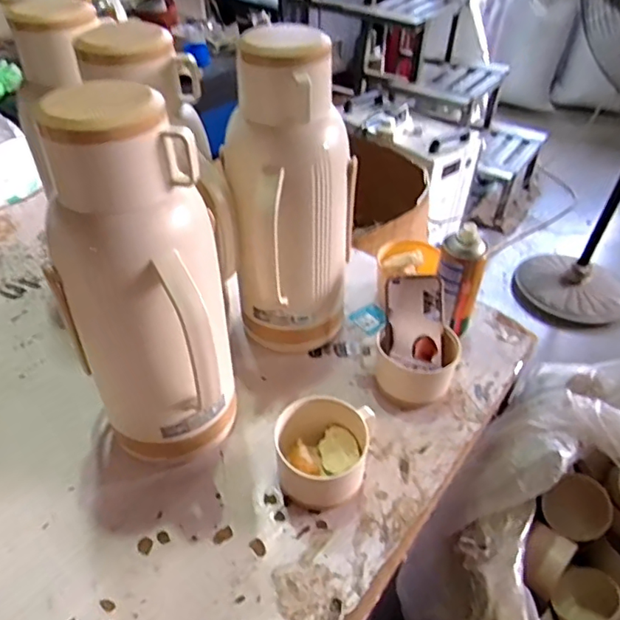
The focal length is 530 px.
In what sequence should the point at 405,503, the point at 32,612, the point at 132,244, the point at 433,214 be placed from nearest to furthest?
the point at 132,244, the point at 32,612, the point at 405,503, the point at 433,214

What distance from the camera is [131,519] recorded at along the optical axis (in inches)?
23.77

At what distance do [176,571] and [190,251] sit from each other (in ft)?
1.101

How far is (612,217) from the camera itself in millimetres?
2158

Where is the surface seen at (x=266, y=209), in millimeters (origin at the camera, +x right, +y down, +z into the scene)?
(-50, -114, 605)

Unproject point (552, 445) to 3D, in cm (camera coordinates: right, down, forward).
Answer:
(35.4, 19.8, 77.8)

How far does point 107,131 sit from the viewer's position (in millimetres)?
422

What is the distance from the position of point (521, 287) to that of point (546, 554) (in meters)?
1.301

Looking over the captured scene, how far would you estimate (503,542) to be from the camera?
726 millimetres

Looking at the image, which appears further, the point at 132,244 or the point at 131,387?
the point at 131,387

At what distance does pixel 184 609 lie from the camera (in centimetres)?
53.3

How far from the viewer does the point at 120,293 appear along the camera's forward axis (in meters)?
0.476

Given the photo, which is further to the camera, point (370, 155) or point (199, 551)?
point (370, 155)

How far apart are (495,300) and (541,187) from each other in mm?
978

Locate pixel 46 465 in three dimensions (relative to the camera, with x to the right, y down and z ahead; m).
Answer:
(-0.323, 0.191, 0.655)

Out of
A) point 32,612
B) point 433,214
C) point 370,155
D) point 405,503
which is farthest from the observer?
point 433,214

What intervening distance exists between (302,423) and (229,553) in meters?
0.171

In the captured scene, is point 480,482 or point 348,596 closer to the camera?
point 348,596

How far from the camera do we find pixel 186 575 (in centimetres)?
55.8

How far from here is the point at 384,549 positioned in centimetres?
58.2

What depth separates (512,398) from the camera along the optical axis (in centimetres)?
92.0

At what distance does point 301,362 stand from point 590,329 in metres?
1.475

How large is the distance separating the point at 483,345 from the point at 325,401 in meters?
0.302
